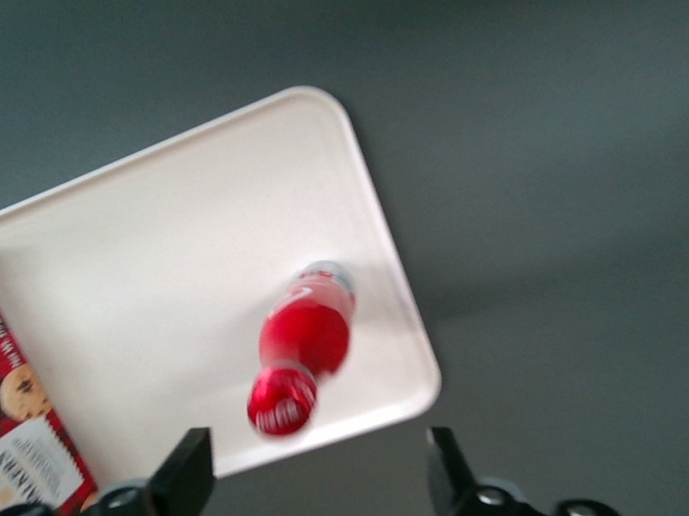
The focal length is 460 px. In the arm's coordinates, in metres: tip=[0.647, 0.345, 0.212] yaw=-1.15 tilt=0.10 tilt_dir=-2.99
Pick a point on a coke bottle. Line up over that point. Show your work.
Coke bottle: at (300, 345)
Where the gripper would land: (327, 360)
Gap right in the picture: about -0.013 m
Gap up in the picture: about 0.008 m
Picture right, in the arm's axes = (cos(yaw), sin(yaw)) = (cos(-1.15), sin(-1.15)) = (0.408, -0.913)
Picture up, in the arm's axes = (-sin(yaw), cos(yaw)) = (0.913, 0.408)
Move = gap right * picture right + gap up * picture up = -0.013 * (0.408, -0.913) + 0.008 * (0.913, 0.408) = (0.002, 0.015) m
Target = tip + move = (0.647, 0.345) + (0.002, 0.015) = (0.649, 0.360) m
Distance to move = sqrt(0.002^2 + 0.015^2) = 0.015 m
Already lined up (within 0.02 m)? 0.015 < 0.02, so yes
